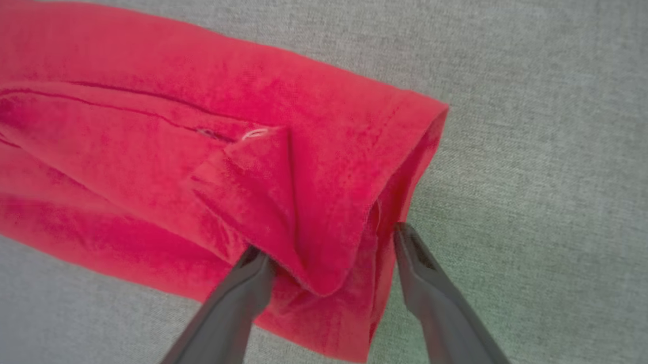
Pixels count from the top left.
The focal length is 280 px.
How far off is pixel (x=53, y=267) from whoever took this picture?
I'd say 6.1 inches.

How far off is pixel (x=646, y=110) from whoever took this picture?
I'd say 4.0 inches.

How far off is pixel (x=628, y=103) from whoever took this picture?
I'd say 4.0 inches.

